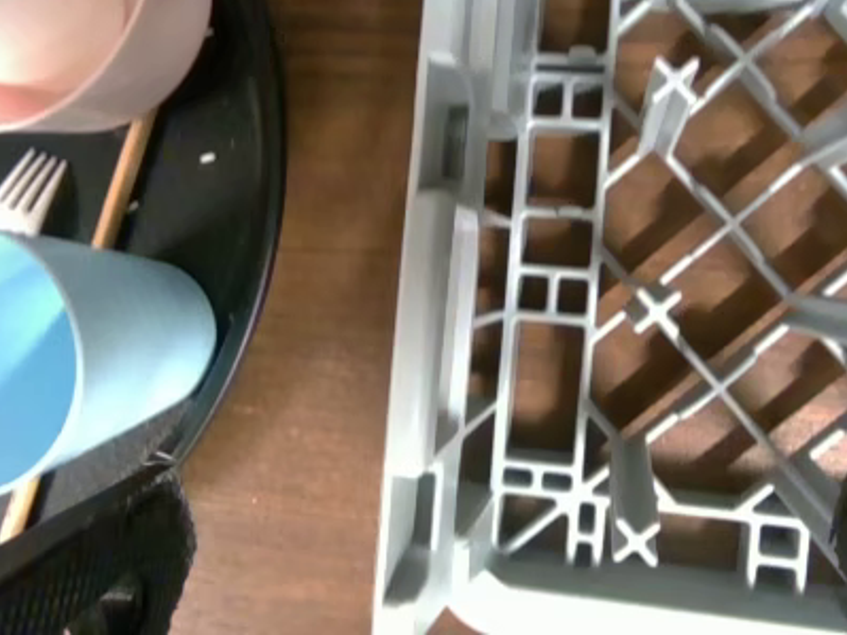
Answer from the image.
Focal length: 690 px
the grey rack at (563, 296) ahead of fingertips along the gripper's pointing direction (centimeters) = 14.7
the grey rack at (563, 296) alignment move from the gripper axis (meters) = 0.017 right, then 0.046 down
